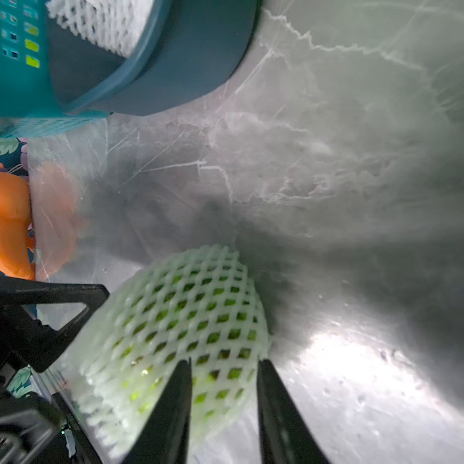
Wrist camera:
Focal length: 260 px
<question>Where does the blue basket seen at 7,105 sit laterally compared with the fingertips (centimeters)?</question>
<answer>Roughly 15 cm to the left for the blue basket seen at 7,105.</answer>
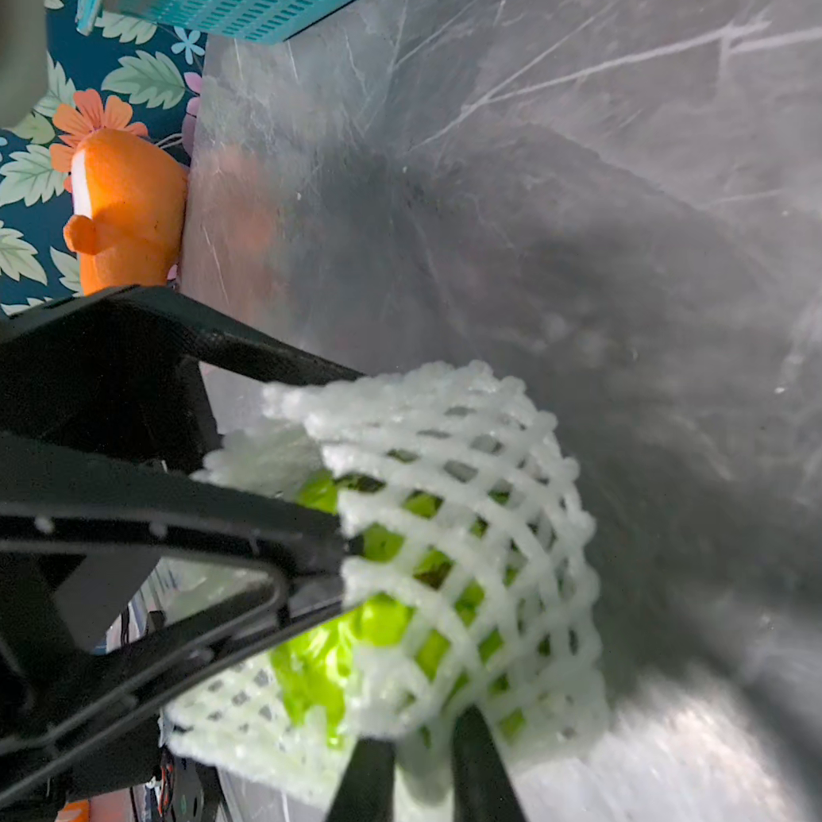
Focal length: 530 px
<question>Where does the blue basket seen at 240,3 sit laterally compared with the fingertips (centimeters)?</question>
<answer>Roughly 9 cm to the left for the blue basket seen at 240,3.</answer>
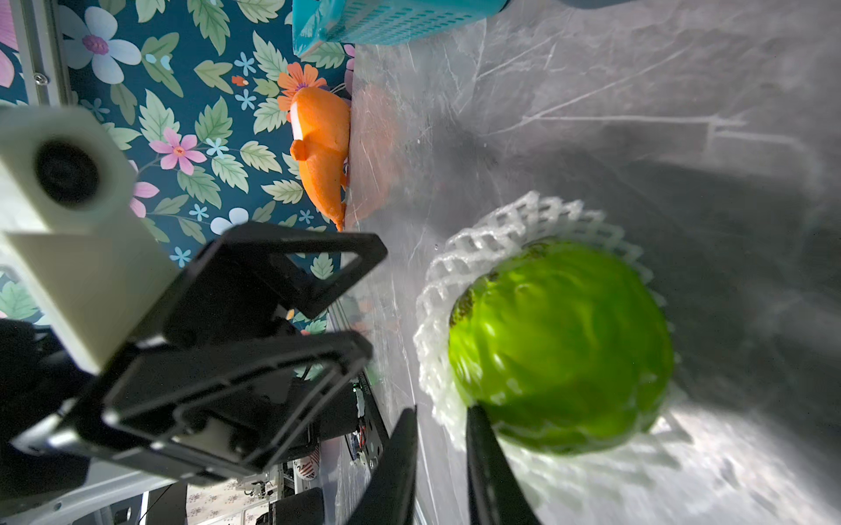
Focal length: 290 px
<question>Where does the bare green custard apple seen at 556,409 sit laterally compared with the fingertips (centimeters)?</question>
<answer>Roughly 3 cm to the right for the bare green custard apple seen at 556,409.</answer>
